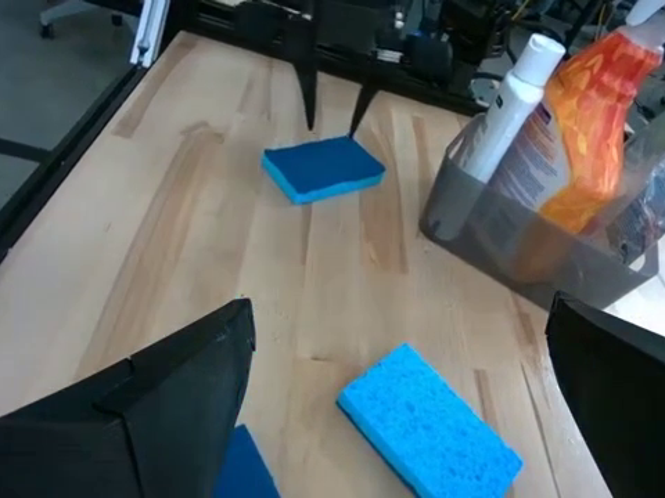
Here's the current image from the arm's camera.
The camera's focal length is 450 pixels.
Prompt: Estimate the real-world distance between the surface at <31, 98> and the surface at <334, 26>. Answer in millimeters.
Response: 1740

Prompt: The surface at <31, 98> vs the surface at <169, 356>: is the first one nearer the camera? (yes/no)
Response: no

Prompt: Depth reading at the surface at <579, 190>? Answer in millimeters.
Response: 330

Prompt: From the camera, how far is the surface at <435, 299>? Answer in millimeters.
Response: 364

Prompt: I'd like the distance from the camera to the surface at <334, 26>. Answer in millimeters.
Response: 327

